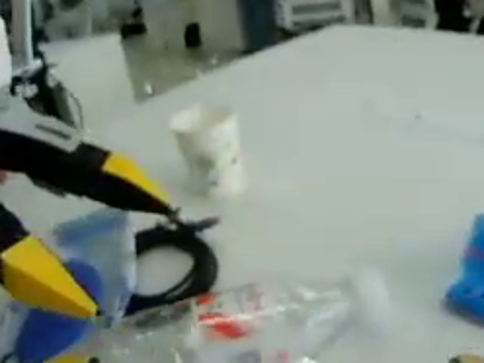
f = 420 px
### versus the paper cup, is the bottle farther or closer in camera depth?
closer

### Is the paper cup wider than 7cm in width?
no

### relative to the paper cup, is the bottle down or up in the photo
down

